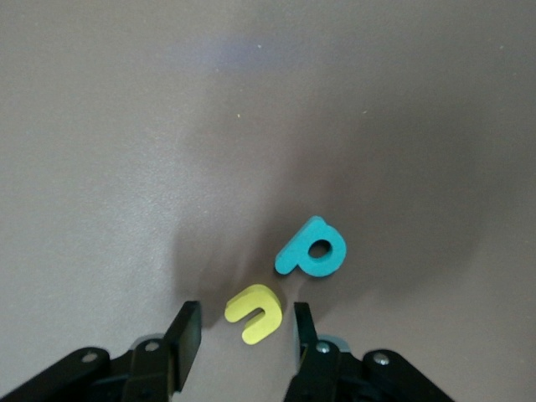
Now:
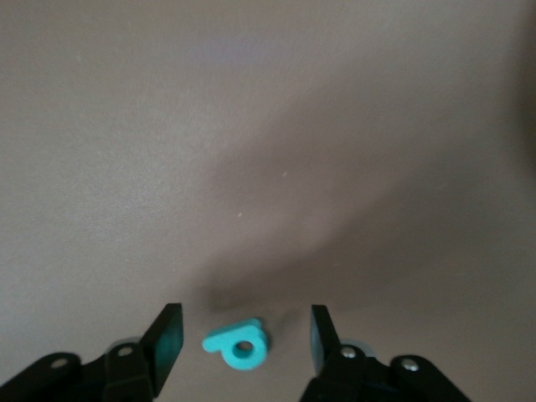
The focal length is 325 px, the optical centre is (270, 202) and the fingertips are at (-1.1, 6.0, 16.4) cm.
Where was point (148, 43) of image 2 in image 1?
out of view
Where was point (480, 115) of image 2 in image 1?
out of view
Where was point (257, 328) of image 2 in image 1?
[323, 222]
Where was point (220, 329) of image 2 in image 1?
[288, 243]
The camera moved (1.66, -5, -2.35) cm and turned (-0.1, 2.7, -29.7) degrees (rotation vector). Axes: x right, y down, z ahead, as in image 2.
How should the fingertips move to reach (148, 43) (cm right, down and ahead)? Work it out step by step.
Match in image 1: out of view, so can't triangulate
Depth by eye ≈ 16.1 cm
Right of the camera = (x - centre x) * depth / focal length = (148 - 270) * 16.1 / 325 = -6.0 cm
Down from the camera = (y - centre y) * depth / focal length = (43 - 202) * 16.1 / 325 = -7.9 cm
Offset = (right, down, depth) - fingertips = (-6.0, -7.9, 16.1) - (-1.1, 6.0, 16.4) = (-4.9, -13.9, -0.3) cm
Would the fingertips close on that exact spot? no
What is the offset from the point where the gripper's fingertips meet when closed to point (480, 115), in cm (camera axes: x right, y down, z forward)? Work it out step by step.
Match in image 1: out of view, so can't triangulate
Depth by eye ≈ 16.1 cm
Right of the camera = (x - centre x) * depth / focal length = (480 - 270) * 16.1 / 325 = 10.4 cm
Down from the camera = (y - centre y) * depth / focal length = (115 - 202) * 16.1 / 325 = -4.3 cm
Offset = (right, down, depth) - fingertips = (10.4, -4.3, 16.1) - (-1.1, 6.0, 16.4) = (11.5, -10.3, -0.3) cm
Would the fingertips close on that exact spot? no
